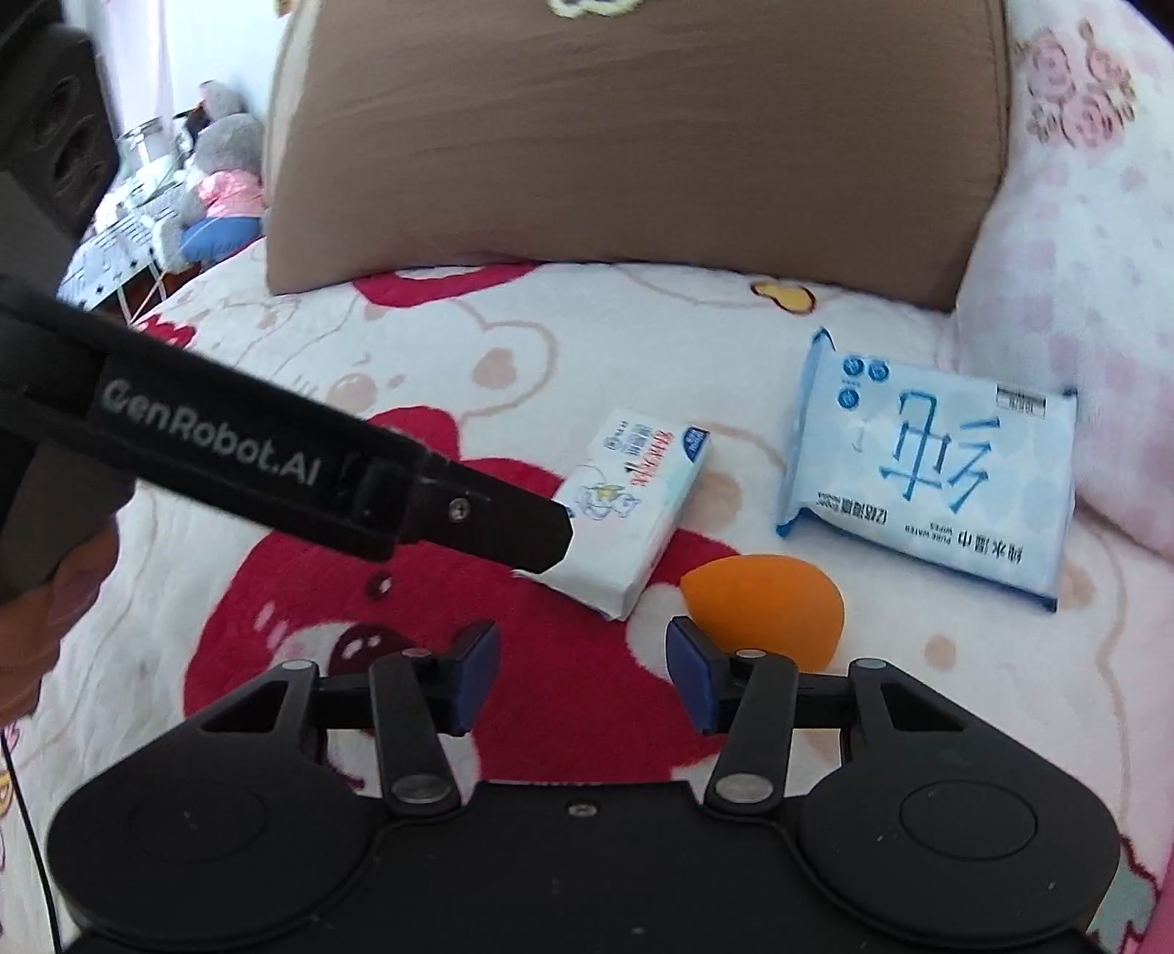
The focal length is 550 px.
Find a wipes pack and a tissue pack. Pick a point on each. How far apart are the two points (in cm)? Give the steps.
Wipes pack: at (933, 469), depth ≈ 16.3 cm
Tissue pack: at (635, 506), depth ≈ 18.7 cm
Gap across the image ≈ 10.6 cm
Depth gap = 18.7 - 16.3 = 2.4 cm
Straight-line distance = √(gap across the image² + depth gap²) = √(10.6² + 2.4²) = 10.9 cm
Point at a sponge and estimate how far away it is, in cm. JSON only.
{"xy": [766, 605], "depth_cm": 14.7}
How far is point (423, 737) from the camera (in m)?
0.070
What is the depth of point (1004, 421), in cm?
14.9
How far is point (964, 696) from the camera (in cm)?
13.4
